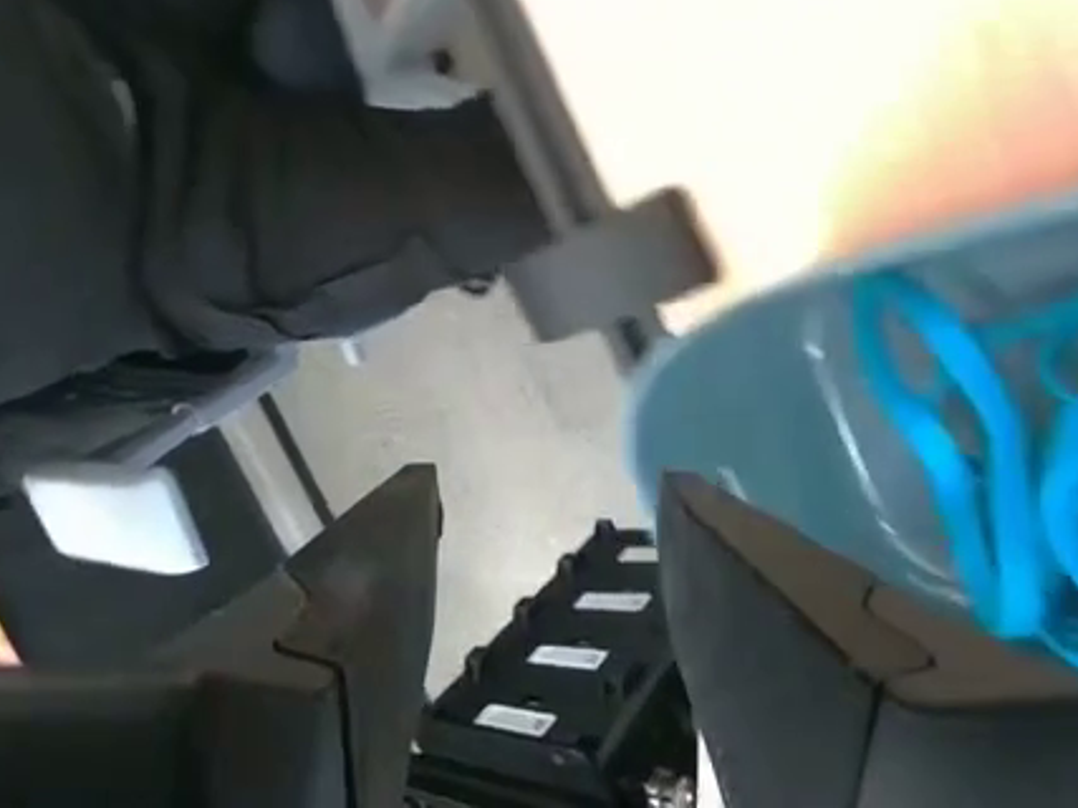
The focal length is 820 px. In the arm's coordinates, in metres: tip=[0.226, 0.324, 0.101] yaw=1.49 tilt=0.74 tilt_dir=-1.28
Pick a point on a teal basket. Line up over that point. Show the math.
Teal basket: at (776, 455)
Where the gripper would land: (723, 342)
Gap right in the image ≈ 0.007 m
Gap up in the image ≈ -0.037 m
Image right, in the arm's axes = (cos(yaw), sin(yaw)) = (cos(1.49), sin(1.49)) = (0.081, 0.997)
Image up, in the arm's axes = (-sin(yaw), cos(yaw)) = (-0.997, 0.081)
Move = gap right × image right + gap up × image up = 0.007 × (0.081, 0.997) + (-0.037) × (-0.997, 0.081) = (0.037, 0.004) m
Target = tip + move = (0.226, 0.324) + (0.037, 0.004) = (0.263, 0.328) m
Distance to move = √(0.037² + 0.004²) = 0.037 m
Lined up before moving (within 0.02 m)? 0.037 ≥ 0.02, so no
